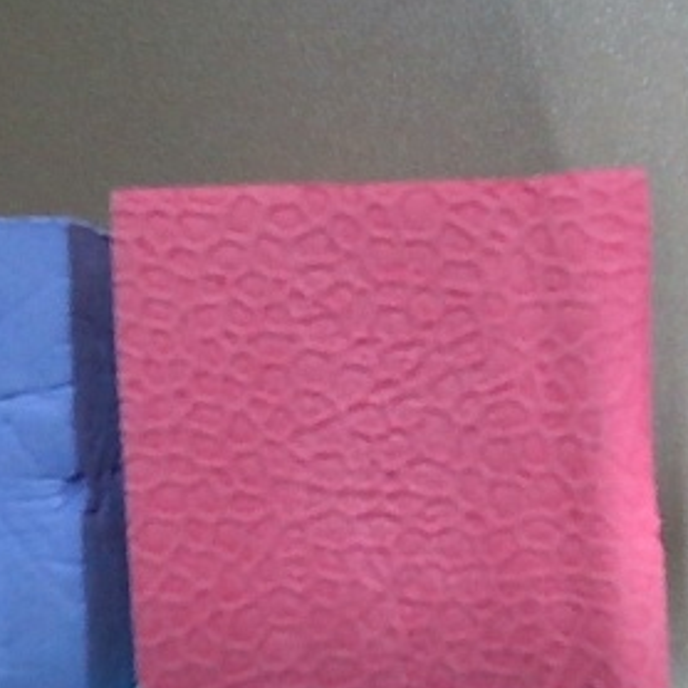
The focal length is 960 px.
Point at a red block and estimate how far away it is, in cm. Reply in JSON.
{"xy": [392, 513], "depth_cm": 11.0}
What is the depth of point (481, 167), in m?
0.16
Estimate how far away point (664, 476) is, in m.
0.16
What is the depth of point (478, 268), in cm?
11.0
